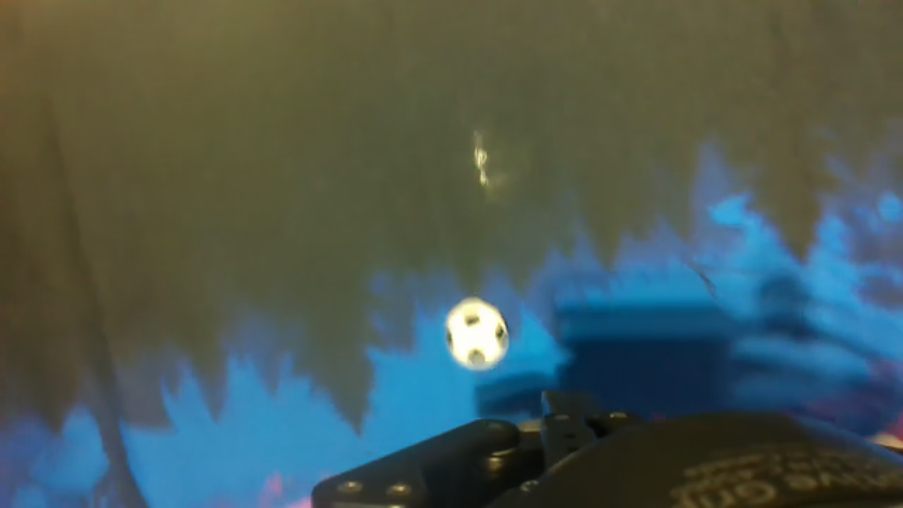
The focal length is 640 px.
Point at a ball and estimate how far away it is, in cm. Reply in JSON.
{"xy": [477, 335], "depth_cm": 35.5}
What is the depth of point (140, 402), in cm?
40.6
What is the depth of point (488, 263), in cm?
38.3
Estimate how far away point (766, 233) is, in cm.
36.9
